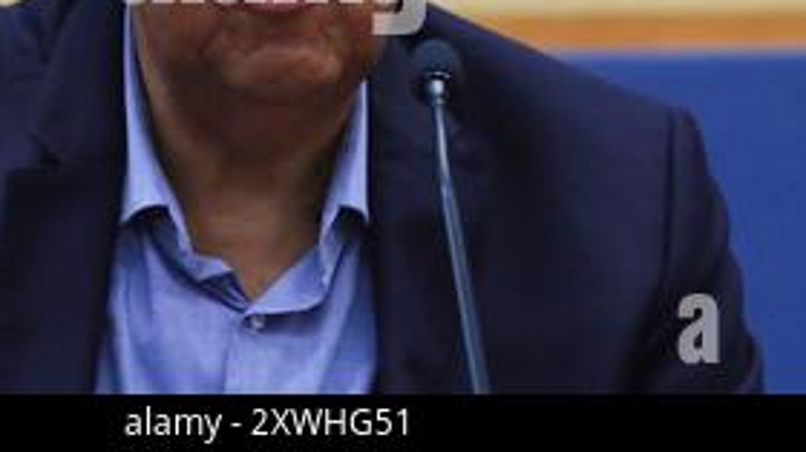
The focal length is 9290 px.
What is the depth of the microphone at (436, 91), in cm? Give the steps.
Opposite edges: (438, 39), (474, 393)
True size across the view ~ 13.7 cm
Apparent size = sqrt((474 - 438)**2 + (393 - 39)**2) = 356 px
Depth = focal length * true size / apparent size = 9290 * 13.7 / 356 = 357.5 cm
